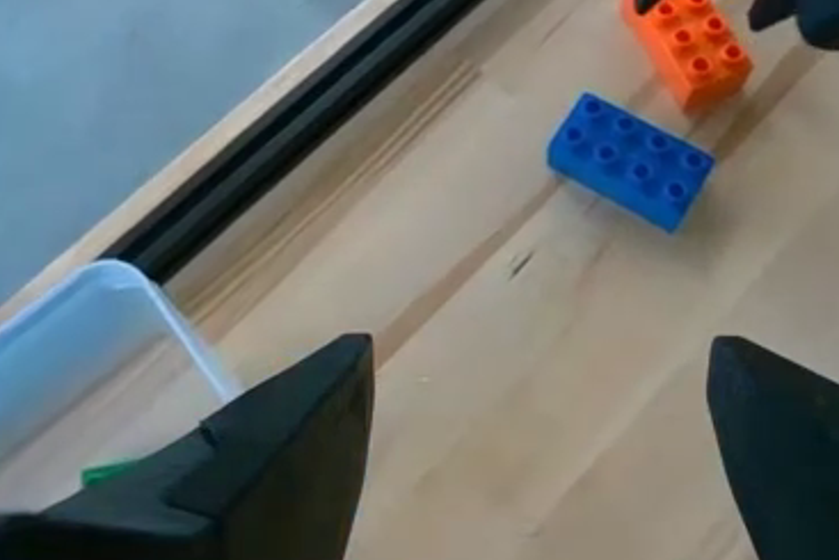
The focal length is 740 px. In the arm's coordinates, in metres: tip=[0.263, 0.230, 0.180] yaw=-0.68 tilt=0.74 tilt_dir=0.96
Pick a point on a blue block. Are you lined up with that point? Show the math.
Blue block: at (611, 154)
Going straight down, the gripper lands at: (544, 481)
Error right in the picture: about 0.031 m
Error up in the picture: about 0.130 m
Picture right, in the arm's axes = (cos(yaw), sin(yaw)) = (cos(-0.68), sin(-0.68)) = (0.778, -0.629)
Picture up, in the arm's axes = (-sin(yaw), cos(yaw)) = (0.629, 0.778)
Move = error right * picture right + error up * picture up = 0.031 * (0.778, -0.629) + 0.130 * (0.629, 0.778) = (0.106, 0.082) m
New position = tip + move = (0.263, 0.230) + (0.106, 0.082) = (0.369, 0.312) m
Length of the move = sqrt(0.106^2 + 0.082^2) = 0.134 m
Lined up (within 0.02 m)? 0.134 >= 0.02, so no
